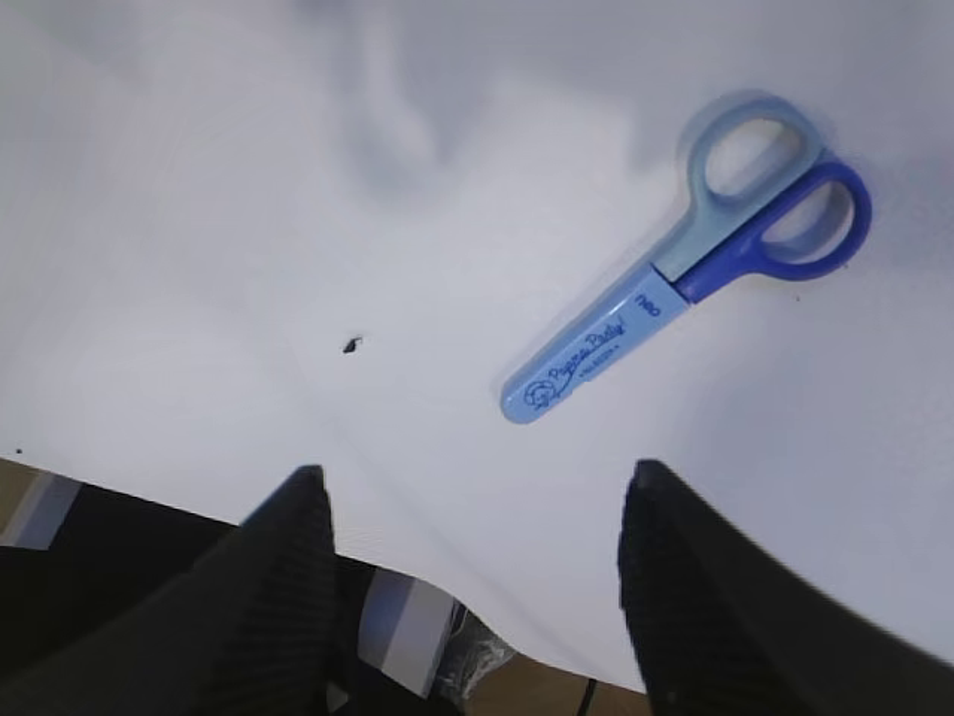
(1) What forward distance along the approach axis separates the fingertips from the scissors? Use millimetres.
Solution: 96
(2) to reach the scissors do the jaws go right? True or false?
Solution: true
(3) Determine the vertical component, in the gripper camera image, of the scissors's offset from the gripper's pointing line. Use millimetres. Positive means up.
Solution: +10
